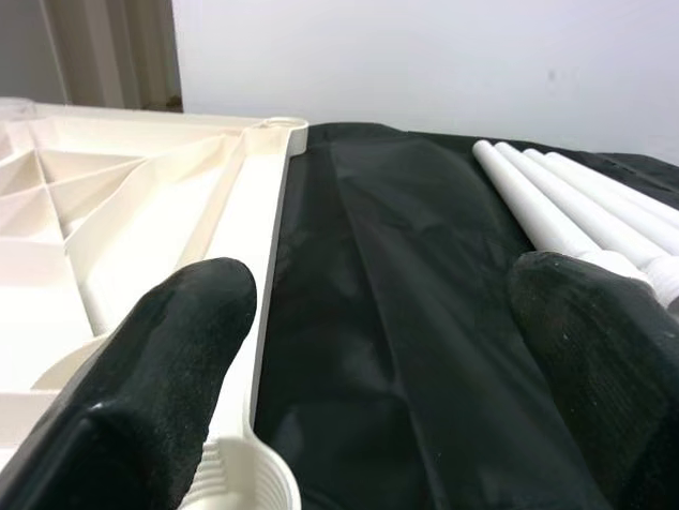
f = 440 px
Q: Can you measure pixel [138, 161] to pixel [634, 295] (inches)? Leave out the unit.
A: 16.0
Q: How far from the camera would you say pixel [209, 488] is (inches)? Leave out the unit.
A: 5.4
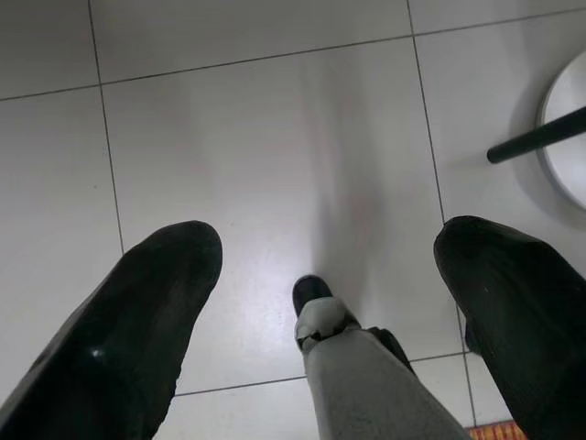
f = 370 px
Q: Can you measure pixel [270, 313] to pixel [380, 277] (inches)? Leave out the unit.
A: 8.0
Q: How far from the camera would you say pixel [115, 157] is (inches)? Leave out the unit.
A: 25.8
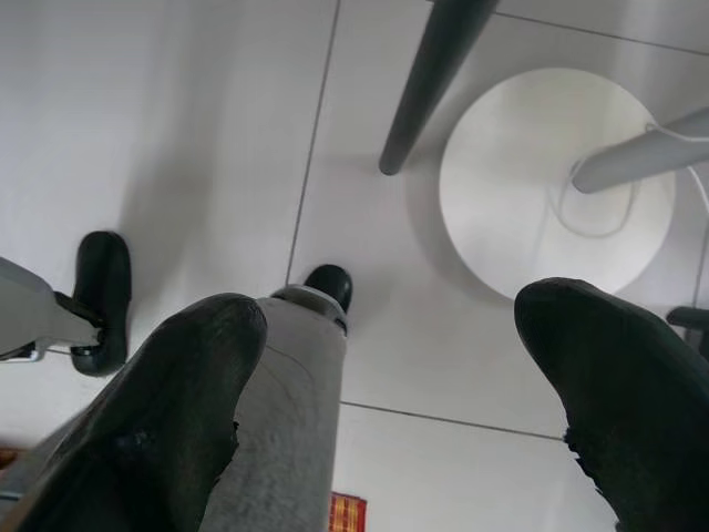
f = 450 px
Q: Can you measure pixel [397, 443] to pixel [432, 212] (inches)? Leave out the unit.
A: 12.8
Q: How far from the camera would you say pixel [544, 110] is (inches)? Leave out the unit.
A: 23.2
